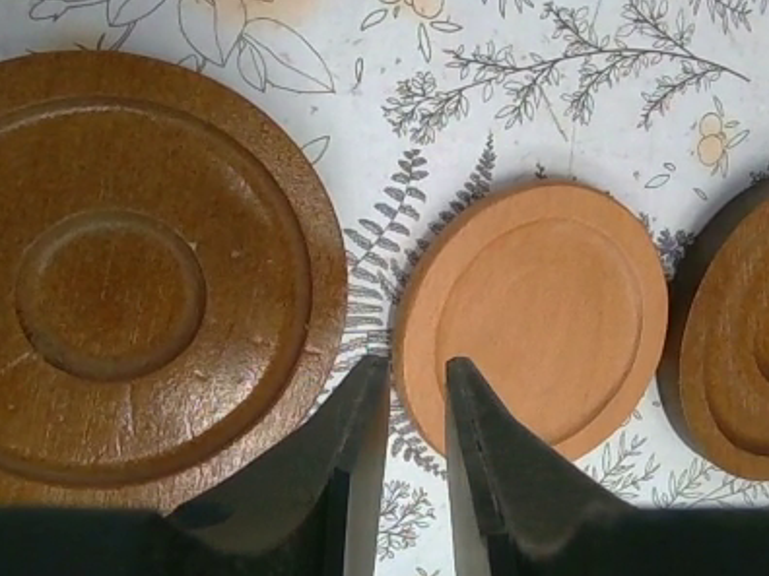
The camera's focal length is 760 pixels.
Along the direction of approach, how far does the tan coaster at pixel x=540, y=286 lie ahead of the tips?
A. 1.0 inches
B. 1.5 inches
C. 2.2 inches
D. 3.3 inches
C

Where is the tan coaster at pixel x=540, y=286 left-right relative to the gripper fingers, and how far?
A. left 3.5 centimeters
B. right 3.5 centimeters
B

